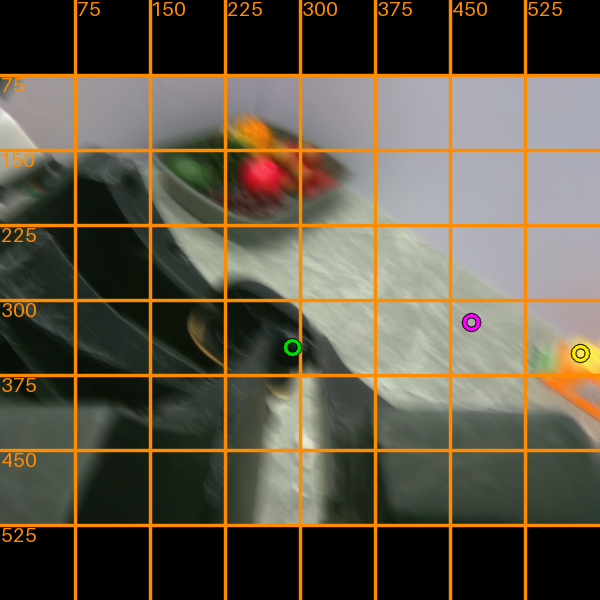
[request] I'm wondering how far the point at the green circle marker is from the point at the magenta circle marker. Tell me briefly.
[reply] approx 58 cm
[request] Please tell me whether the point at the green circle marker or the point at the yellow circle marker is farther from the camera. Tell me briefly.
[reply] The point at the yellow circle marker, I'd say.
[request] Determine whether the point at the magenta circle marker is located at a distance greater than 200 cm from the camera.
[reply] no
